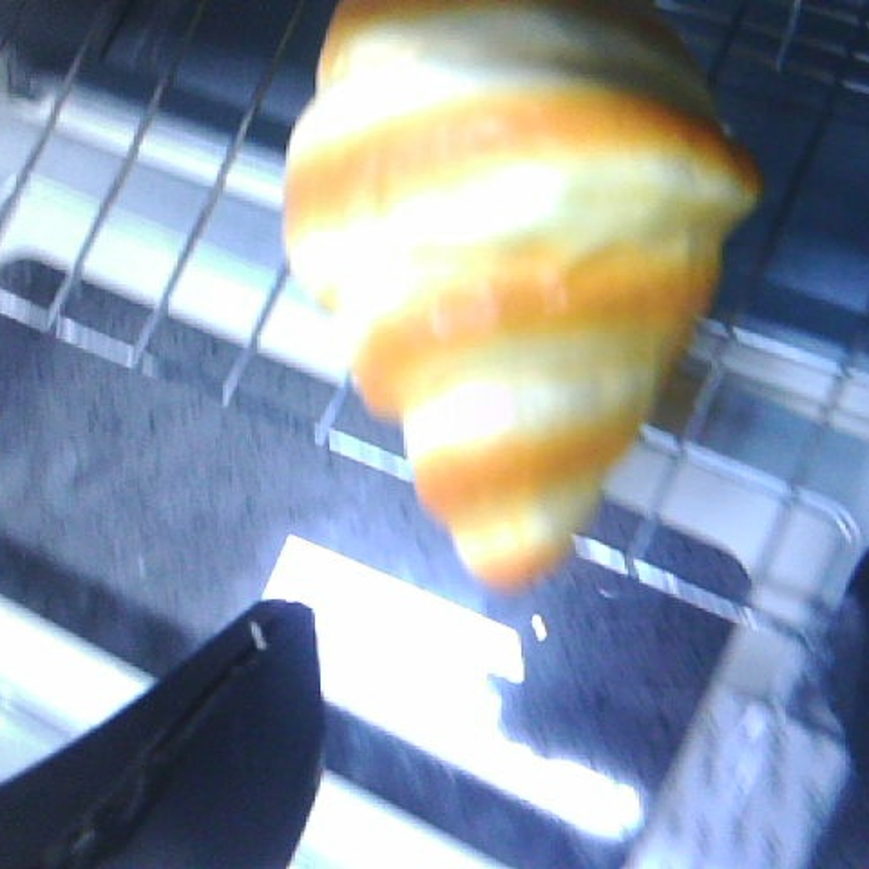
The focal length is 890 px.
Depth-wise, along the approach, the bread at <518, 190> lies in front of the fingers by 40 mm.
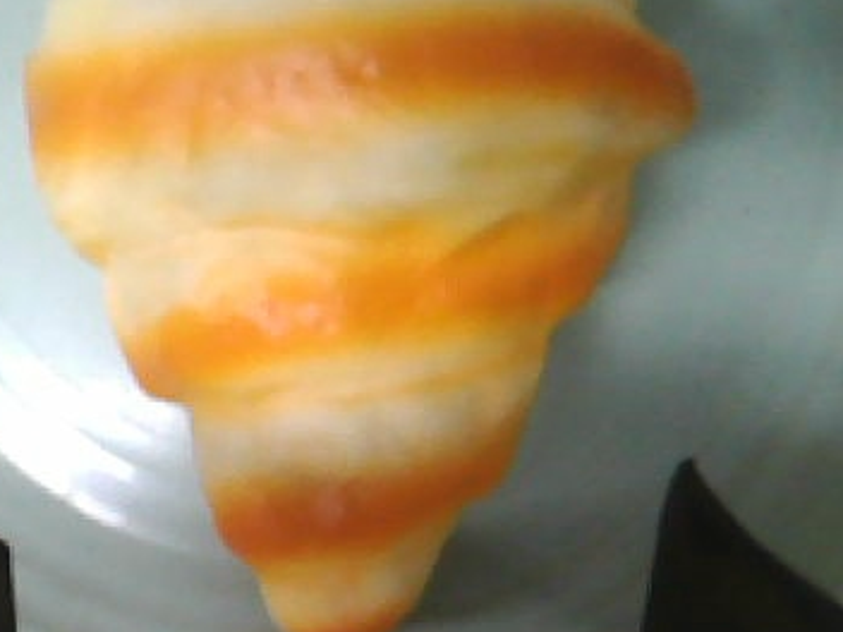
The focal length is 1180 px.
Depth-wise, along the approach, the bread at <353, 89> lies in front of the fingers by 28 mm.
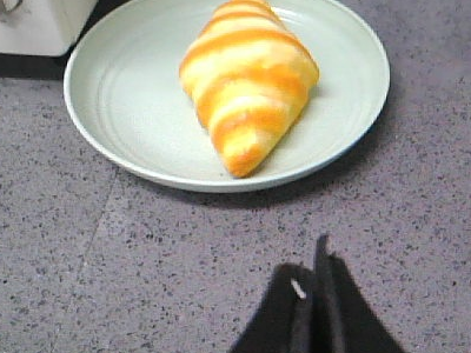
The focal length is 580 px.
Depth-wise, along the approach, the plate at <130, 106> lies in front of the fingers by 249 mm.
